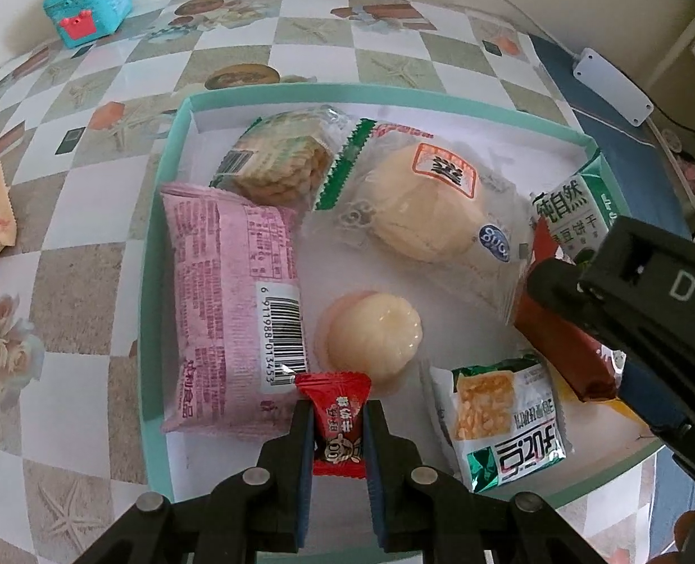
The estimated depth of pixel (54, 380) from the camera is 12.5 cm.
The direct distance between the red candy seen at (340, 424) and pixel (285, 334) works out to 3.6 cm.
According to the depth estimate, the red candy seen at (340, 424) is 10.9 cm from the camera.
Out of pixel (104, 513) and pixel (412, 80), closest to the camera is pixel (104, 513).
